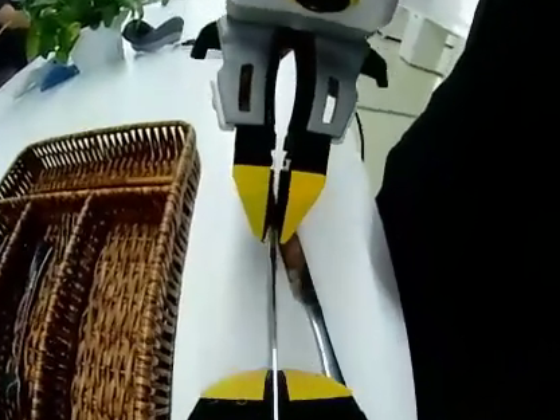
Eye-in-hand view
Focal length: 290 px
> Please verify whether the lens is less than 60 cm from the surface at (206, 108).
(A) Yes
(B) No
A
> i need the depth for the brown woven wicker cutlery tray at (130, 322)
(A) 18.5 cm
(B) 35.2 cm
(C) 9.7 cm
A
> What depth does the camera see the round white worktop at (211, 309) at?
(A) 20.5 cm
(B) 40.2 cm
A
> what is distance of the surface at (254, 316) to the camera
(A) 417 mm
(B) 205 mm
B
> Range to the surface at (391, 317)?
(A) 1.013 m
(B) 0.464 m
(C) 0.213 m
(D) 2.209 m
C
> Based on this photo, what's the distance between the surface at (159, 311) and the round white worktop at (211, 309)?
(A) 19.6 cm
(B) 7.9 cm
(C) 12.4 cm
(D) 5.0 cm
D
